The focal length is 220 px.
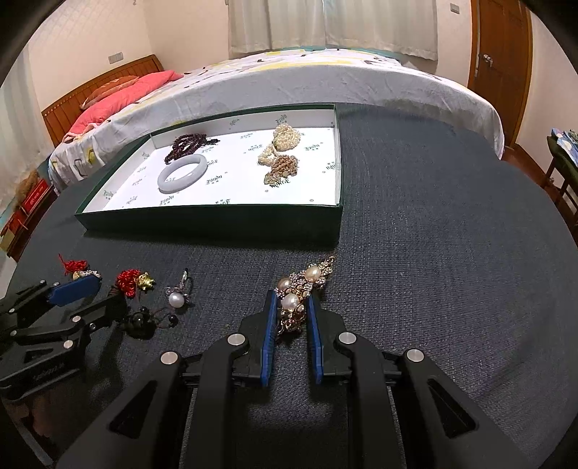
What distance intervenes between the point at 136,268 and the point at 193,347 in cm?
9.8

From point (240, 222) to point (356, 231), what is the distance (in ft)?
0.279

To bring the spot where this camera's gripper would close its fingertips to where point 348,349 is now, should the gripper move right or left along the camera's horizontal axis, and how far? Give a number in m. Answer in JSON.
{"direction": "right", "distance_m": 0.019}

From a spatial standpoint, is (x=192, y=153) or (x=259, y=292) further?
(x=192, y=153)

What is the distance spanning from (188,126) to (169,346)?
32.6 centimetres

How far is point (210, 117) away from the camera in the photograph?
0.287 metres

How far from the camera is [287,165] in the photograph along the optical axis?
8.14 inches

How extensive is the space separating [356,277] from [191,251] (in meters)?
0.126

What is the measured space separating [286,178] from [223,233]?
3.32 inches

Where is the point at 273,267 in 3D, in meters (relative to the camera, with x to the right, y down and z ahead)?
(-0.012, 0.017, 0.149)

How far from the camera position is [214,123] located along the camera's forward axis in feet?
0.957

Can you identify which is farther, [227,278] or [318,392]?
[227,278]

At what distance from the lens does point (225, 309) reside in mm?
132

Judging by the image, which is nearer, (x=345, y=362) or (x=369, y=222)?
(x=345, y=362)

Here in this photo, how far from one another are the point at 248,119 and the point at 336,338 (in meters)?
0.311

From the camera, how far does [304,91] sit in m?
0.391

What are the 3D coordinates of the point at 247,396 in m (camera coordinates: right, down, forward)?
(-0.024, 0.084, 0.097)

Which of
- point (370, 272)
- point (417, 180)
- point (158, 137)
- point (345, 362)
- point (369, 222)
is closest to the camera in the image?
point (345, 362)

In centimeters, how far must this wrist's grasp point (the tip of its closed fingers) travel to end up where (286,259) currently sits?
3.3

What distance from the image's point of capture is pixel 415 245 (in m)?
0.147

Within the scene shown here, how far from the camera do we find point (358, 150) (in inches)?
9.51

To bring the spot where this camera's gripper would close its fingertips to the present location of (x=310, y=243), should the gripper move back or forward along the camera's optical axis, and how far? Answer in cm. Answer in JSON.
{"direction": "forward", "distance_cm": 2.9}

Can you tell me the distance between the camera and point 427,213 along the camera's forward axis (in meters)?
0.166

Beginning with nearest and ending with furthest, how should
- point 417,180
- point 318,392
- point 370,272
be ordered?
point 318,392 < point 370,272 < point 417,180

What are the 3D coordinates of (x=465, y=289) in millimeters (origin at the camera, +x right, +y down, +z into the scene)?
(122, 33, 118)

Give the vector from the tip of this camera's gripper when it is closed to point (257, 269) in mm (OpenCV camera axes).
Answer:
(-25, -18, 20)

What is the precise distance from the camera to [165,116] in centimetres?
47.5
